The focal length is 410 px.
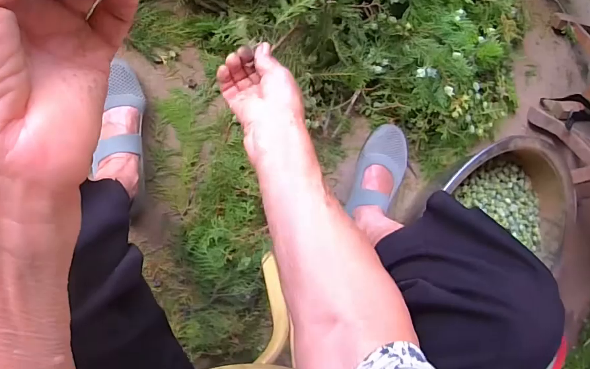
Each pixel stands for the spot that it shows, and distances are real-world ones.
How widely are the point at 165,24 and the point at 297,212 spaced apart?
0.386 meters

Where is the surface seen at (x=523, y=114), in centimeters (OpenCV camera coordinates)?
(51.4, -13.7, 78.7)

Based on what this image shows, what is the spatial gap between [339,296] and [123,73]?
0.439m

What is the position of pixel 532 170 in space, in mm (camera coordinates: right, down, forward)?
(490, -17, 725)

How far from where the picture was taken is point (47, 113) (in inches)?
4.41

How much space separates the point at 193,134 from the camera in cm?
60.3

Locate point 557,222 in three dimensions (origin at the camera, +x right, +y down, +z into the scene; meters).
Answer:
(0.587, 0.091, 0.753)

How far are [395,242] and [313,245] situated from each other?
9.33 inches

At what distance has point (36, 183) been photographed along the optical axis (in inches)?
4.38

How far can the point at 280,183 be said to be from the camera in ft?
1.151

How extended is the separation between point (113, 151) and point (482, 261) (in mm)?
479

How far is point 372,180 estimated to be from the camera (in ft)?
2.132

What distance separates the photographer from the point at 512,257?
356mm

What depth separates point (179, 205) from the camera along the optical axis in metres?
0.623

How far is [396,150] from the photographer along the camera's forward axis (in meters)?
0.671

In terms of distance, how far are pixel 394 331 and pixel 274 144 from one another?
0.626ft

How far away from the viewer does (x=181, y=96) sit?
23.11 inches
